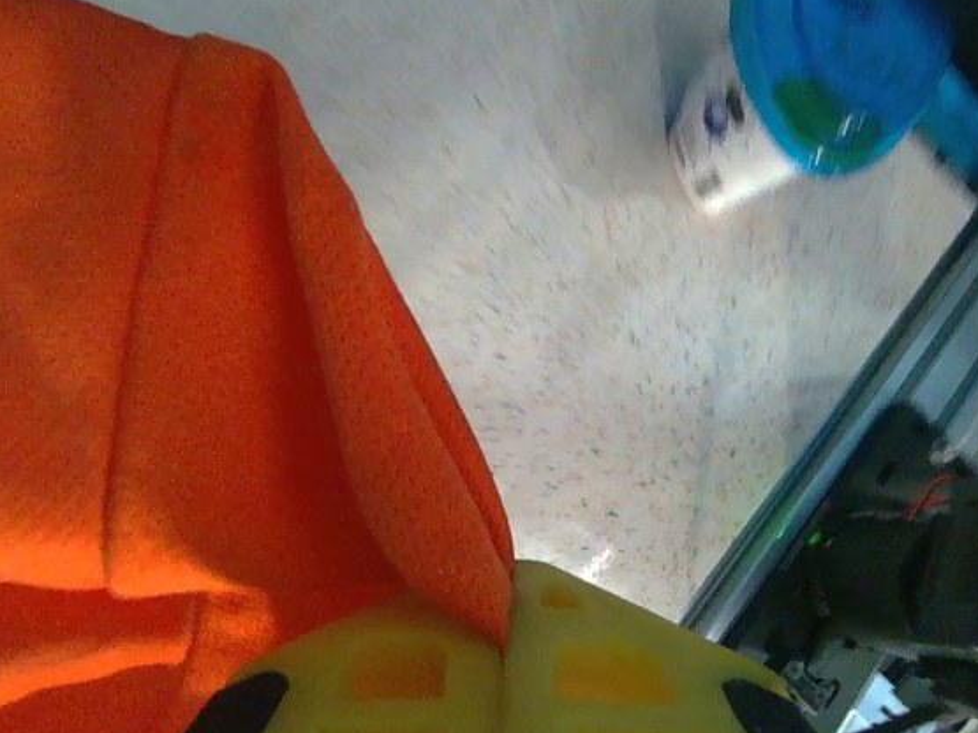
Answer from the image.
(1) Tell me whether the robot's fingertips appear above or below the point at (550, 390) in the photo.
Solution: Below.
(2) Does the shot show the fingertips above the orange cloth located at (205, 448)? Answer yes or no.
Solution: No.
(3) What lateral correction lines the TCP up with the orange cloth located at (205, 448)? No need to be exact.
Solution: Left 6 cm.
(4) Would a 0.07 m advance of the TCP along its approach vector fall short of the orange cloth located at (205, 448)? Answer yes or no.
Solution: No.
